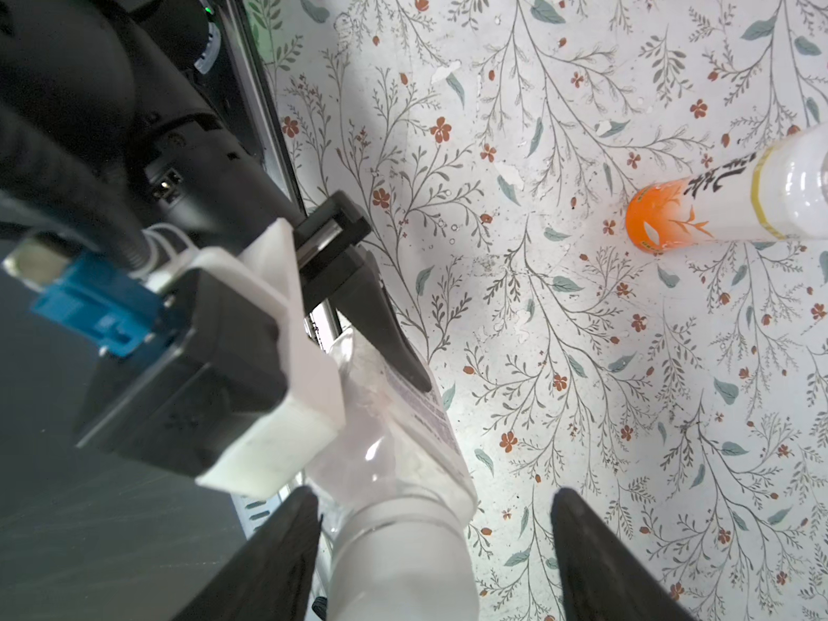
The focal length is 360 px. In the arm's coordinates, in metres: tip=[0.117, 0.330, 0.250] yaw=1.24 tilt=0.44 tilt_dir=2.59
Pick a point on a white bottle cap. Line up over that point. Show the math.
White bottle cap: at (403, 575)
Where the gripper would land: (436, 511)
Error right in the image ≈ -0.009 m
Error up in the image ≈ -0.008 m
Image right, in the arm's axes = (cos(yaw), sin(yaw)) = (cos(1.24), sin(1.24)) = (0.325, 0.946)
Image up, in the arm's axes = (-sin(yaw), cos(yaw)) = (-0.946, 0.325)
Move = error right × image right + error up × image up = -0.009 × (0.325, 0.946) + (-0.008) × (-0.946, 0.325) = (0.005, -0.011) m
New position = tip + move = (0.117, 0.330) + (0.005, -0.011) = (0.122, 0.319) m
Distance to move = √(0.005² + (-0.011)²) = 0.012 m
Already lined up (within 0.02 m)? 0.012 < 0.02, so yes
